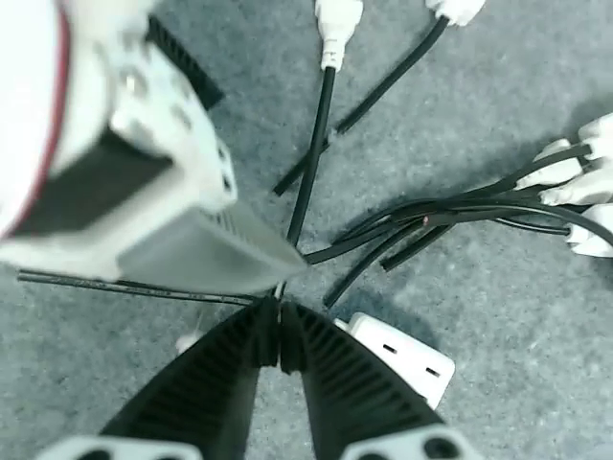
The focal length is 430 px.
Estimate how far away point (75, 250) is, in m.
0.08
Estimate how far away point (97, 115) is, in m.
0.06
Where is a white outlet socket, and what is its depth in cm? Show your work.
Pixel: (397, 356)
Edge pixels: (359, 312), (446, 387)
Apparent size = sqrt((446 - 359)^2 + (387 - 312)^2) = 115 px
Real size ≈ 4.9 cm
Depth = focal length * real size / apparent size = 430 * 4.9 / 115 = 18.3 cm
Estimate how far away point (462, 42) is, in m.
0.24
